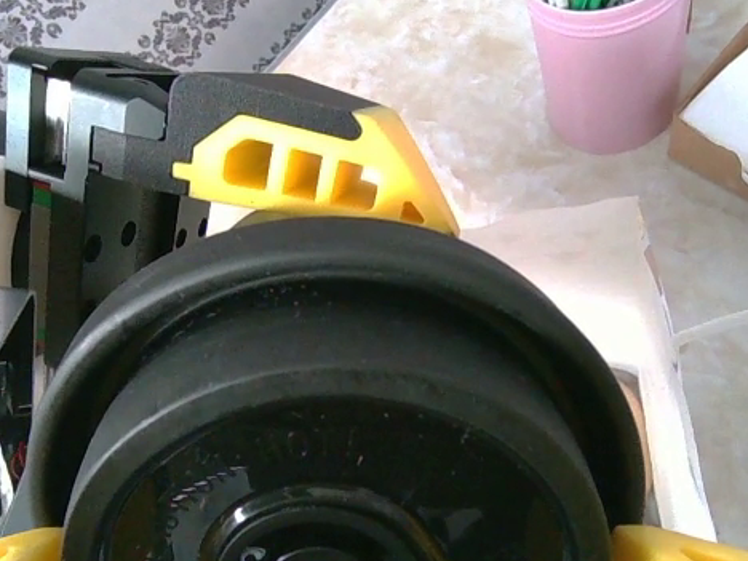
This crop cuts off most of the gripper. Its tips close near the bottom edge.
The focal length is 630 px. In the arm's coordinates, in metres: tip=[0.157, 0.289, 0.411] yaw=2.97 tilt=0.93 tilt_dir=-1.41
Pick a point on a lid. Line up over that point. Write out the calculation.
Lid: at (323, 409)
Where the gripper would land: (343, 557)
Gap right in the image ≈ 0.011 m, after correcting for the viewing angle (in raw pixels, the point is left of the landing spot)
Gap up in the image ≈ 0.014 m
Image right, in the arm's axes = (cos(yaw), sin(yaw)) = (cos(2.97), sin(2.97)) = (-0.985, 0.171)
Image up, in the arm's axes = (-sin(yaw), cos(yaw)) = (-0.171, -0.985)
Move = gap right · image right + gap up · image up = 0.011 · (-0.985, 0.171) + 0.014 · (-0.171, -0.985) = (-0.013, -0.012) m
New position = tip + move = (0.157, 0.289) + (-0.013, -0.012) = (0.144, 0.277) m
Length of the move = √((-0.013)² + (-0.012)²) = 0.018 m
Lined up before the move (within 0.02 m)? 0.018 < 0.02, so yes
